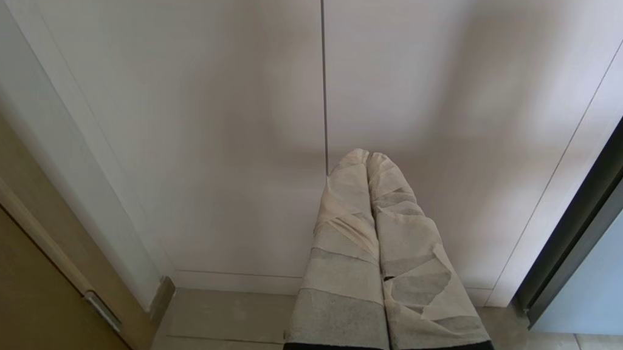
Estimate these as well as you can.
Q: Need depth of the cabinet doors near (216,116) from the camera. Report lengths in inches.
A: ~29.5 in.
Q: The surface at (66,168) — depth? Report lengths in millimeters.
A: ~743 mm.
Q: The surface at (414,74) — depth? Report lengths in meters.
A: ~0.659 m.
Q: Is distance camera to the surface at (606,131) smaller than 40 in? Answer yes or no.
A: Yes.
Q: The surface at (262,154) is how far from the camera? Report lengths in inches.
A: ~31.7 in.
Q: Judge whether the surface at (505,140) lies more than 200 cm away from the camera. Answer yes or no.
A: No.
